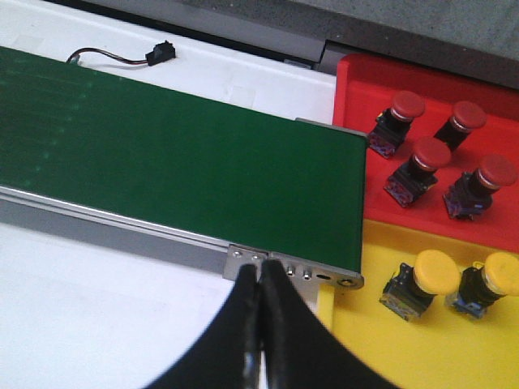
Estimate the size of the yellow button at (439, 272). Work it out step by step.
Physical size: about 3.7 cm
Opposite edges: (413, 272), (459, 272)
Size in the image = 459 - 413 = 46 px
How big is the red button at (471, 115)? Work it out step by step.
Physical size: about 3.5 cm
Opposite edges: (453, 115), (486, 115)
Size in the image = 486 - 453 = 33 px
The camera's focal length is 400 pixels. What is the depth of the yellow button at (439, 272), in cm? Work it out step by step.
Depth = focal length * physical size / size in the image = 400 * 3.7 / 46 = 32.2 cm
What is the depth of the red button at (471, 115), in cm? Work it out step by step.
Depth = focal length * physical size / size in the image = 400 * 3.5 / 33 = 42.4 cm
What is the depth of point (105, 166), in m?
0.35
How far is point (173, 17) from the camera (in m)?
0.56
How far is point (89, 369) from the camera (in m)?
0.32
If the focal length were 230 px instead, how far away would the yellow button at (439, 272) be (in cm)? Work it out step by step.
Depth = focal length * physical size / size in the image = 230 * 3.7 / 46 = 18.5 cm
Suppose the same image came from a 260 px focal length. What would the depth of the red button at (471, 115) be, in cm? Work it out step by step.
Depth = focal length * physical size / size in the image = 260 * 3.5 / 33 = 27.6 cm
